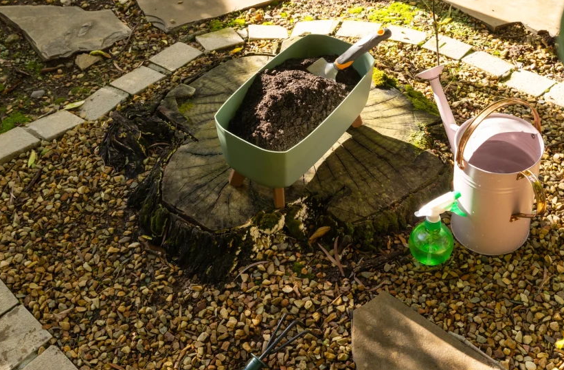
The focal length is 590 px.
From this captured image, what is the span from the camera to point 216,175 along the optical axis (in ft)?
8.28

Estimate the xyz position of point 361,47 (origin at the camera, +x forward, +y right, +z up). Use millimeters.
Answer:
(2391, 330, 569)

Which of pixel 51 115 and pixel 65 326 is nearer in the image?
pixel 65 326

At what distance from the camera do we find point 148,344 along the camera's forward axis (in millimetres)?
2281

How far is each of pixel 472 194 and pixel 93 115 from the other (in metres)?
1.98

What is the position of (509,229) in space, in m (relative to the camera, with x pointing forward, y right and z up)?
(2.25, 0.88, -0.17)

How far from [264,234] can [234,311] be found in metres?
0.33

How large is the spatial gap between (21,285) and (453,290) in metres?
1.75

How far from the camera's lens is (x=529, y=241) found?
2.41m

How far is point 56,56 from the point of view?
352 centimetres

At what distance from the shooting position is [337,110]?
7.49ft

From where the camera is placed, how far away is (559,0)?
11.5ft

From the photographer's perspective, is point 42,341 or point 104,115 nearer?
point 42,341

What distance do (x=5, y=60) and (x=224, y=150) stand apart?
80.2 inches

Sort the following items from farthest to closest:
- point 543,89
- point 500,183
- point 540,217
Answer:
point 543,89 → point 540,217 → point 500,183

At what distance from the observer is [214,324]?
2.30 metres

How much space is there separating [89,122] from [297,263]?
1.40 meters

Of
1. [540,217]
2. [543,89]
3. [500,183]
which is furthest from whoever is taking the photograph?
[543,89]

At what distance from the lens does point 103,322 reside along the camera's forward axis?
2.36m

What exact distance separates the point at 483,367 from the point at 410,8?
237 centimetres

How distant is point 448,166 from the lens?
2588 millimetres

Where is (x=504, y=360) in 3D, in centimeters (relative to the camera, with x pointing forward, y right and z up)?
(209, 80, -63)

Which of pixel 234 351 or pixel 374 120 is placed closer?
pixel 234 351
